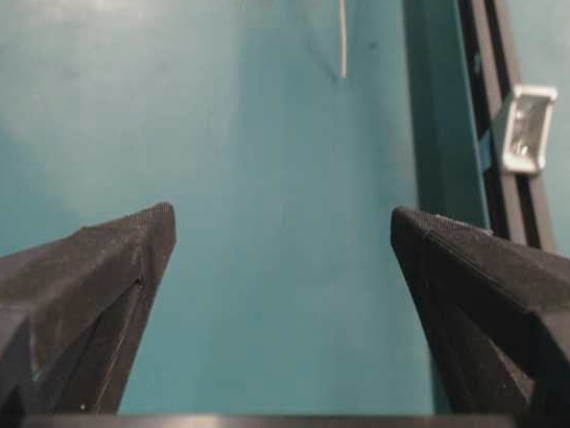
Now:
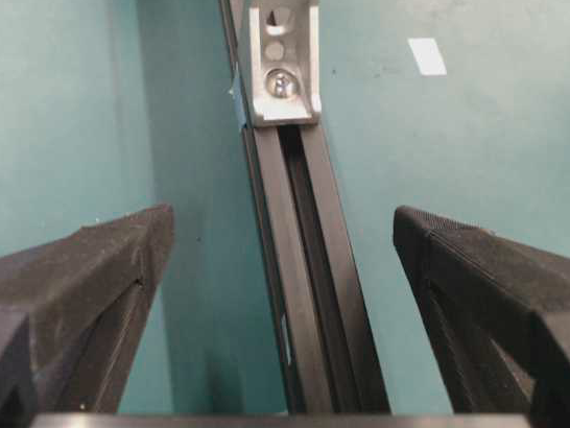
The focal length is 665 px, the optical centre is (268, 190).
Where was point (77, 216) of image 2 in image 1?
[372, 210]
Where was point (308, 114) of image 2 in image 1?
[534, 169]
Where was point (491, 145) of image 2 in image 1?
out of view
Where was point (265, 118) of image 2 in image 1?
[509, 167]
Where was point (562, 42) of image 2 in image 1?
out of view
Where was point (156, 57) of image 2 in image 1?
[420, 117]
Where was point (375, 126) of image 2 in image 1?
[564, 182]
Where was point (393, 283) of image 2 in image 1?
hidden
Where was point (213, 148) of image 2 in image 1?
[456, 181]
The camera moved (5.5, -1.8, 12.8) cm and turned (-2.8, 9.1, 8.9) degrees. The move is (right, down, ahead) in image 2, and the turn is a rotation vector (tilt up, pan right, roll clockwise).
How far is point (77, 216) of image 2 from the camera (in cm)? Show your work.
In image 1: (372, 210)
Lens distortion: small
Corrected for the turn = (372, 210) rotated by (2.8, -9.1, -8.9) degrees = (265, 170)
Disparity in x = 265 − 77 = 188 px
Pixels from centre = 265 − 268 = -3 px
Depth = (focal length × move right − pixels from centre × move ahead) / disparity = (665 × 5.5 − (-3) × 12.8) / 188 = (3657.5 − (-38.4)) / 188 = 3695.9 / 188 = 19.7 cm
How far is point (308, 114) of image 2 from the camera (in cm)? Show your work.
In image 1: (534, 169)
Lens distortion: small
Corrected for the turn = (534, 169) rotated by (2.8, -9.1, -8.9) degrees = (411, 107)
Disparity in x = 411 − 308 = 103 px
Pixels from centre = 411 − 268 = 143 px
Depth = (focal length × move right − pixels from centre × move ahead) / disparity = (665 × 5.5 − 143 × 12.8) / 103 = (3657.5 − 1830.4) / 103 = 1827.1 / 103 = 17.7 cm
